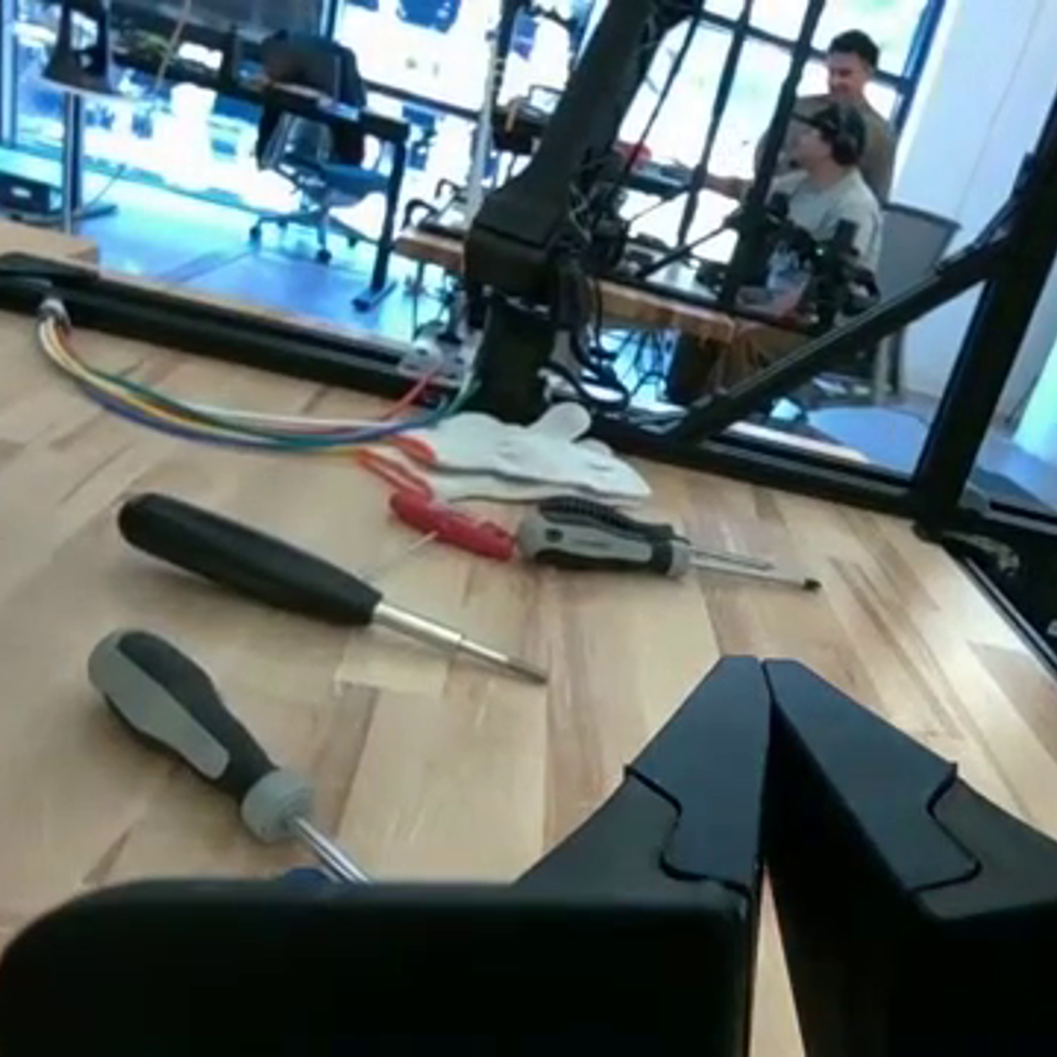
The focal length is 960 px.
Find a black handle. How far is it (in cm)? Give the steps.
Pixel: (180, 532)
Opposite edges: (121, 508), (373, 613)
Size in the image = √((373 - 121)² + (613 - 508)²) = 273 px
Real size ≈ 11.6 cm
Distance from the camera = focal length · real size / size in the image = 960 · 11.6 / 273 = 40.8 cm
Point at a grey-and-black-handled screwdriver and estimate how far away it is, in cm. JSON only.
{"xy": [154, 685], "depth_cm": 32.2}
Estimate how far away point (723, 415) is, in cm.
78.4
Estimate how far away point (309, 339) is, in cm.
74.3
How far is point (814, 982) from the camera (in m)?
0.08
